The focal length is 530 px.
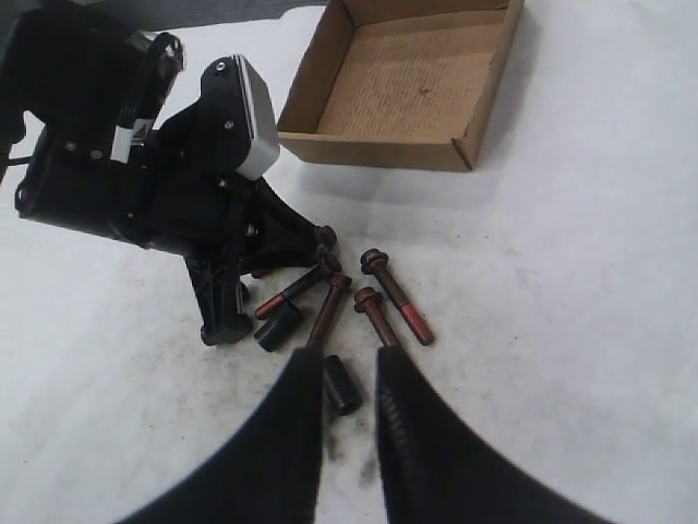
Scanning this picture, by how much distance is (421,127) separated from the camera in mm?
401

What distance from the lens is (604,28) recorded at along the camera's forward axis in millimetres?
366

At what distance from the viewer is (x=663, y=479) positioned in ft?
0.819

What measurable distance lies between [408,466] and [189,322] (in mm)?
377

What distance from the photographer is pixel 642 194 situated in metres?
0.308

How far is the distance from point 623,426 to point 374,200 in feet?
0.696

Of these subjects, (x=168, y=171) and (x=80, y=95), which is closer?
(x=80, y=95)

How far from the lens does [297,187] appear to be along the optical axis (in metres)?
0.437

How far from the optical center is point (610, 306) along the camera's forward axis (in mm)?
292

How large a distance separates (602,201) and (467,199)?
8.2cm

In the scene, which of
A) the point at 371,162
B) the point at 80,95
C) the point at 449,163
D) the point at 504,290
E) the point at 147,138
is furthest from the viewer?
the point at 371,162

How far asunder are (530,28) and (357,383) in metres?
0.283

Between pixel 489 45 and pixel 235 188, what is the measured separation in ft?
0.752

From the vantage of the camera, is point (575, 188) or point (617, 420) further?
point (575, 188)

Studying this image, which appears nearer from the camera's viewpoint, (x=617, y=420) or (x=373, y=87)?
(x=617, y=420)

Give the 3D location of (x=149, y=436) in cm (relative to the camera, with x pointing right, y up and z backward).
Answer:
(-14.9, -14.7, -39.9)

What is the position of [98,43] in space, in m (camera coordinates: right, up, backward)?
(-0.116, 0.089, -0.247)

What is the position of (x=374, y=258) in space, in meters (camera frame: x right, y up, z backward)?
(0.016, -0.014, -0.355)

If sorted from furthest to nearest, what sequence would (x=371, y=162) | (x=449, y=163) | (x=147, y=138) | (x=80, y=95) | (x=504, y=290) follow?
(x=371, y=162)
(x=449, y=163)
(x=504, y=290)
(x=147, y=138)
(x=80, y=95)

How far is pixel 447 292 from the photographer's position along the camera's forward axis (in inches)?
13.31

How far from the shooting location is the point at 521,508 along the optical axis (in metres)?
0.062

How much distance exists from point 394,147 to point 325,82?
126 mm

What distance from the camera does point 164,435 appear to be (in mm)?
393
